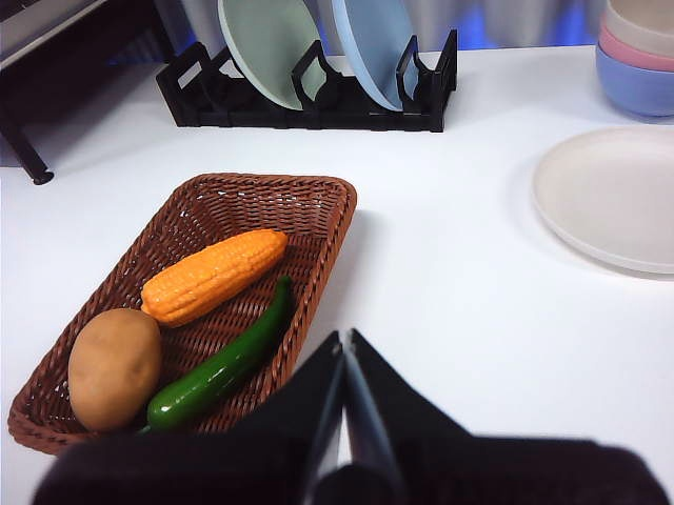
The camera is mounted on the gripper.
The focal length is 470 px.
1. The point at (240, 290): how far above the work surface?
25 mm.
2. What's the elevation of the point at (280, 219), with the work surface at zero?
26 mm.
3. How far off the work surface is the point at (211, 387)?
44 mm.
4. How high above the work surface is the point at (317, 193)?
55 mm.
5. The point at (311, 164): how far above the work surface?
0 mm.
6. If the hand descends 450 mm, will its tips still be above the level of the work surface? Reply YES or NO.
NO.
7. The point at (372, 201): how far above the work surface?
0 mm.
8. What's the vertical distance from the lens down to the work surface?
336 mm.
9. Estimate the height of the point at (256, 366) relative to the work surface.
26 mm.
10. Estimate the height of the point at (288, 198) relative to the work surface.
47 mm.
